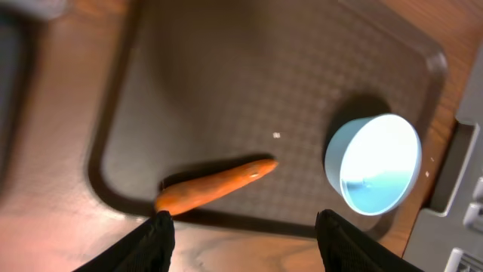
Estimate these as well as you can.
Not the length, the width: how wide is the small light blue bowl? 5 inches.
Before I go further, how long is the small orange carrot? 5 inches.
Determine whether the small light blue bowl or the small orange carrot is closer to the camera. The small orange carrot.
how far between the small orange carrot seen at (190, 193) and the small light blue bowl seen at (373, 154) 10 inches.
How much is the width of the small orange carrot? 1 inch.
